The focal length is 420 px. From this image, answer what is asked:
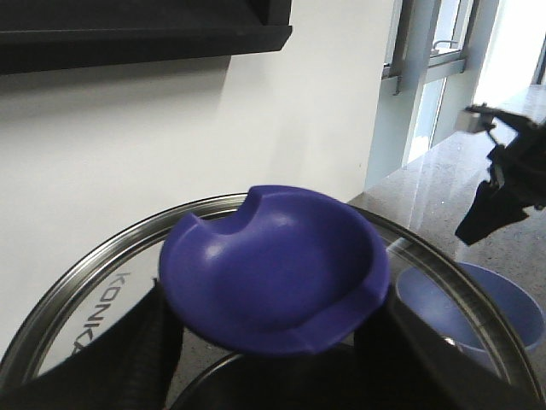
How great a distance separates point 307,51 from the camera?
537mm

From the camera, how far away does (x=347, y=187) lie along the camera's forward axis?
0.76 metres

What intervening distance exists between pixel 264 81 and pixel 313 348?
1.423 ft

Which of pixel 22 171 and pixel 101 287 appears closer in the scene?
pixel 101 287

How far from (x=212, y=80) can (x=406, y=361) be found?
0.38 meters

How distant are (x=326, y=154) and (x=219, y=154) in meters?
0.24

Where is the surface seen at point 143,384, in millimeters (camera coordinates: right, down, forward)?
(-24, 37, 80)

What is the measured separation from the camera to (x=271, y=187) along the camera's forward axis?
0.13 meters

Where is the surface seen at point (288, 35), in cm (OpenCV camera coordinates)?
(1.4, -14.0, 38.7)

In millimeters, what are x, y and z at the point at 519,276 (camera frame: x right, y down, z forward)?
(352, 126, 609)

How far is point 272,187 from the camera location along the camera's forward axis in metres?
0.13

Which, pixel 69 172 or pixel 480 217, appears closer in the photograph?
pixel 69 172

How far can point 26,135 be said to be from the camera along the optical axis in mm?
303

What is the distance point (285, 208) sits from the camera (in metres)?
0.12

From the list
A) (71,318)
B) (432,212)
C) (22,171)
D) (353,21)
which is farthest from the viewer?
(432,212)

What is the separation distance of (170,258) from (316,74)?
500 millimetres

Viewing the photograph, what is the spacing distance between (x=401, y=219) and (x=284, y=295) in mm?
669

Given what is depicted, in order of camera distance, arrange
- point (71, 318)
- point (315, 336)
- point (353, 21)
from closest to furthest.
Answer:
point (315, 336) → point (71, 318) → point (353, 21)

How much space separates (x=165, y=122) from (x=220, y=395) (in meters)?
0.25

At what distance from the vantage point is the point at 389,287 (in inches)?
4.04

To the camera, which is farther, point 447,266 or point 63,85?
point 63,85

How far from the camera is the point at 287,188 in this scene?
0.13 m

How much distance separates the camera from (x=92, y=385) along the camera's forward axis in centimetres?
6.5
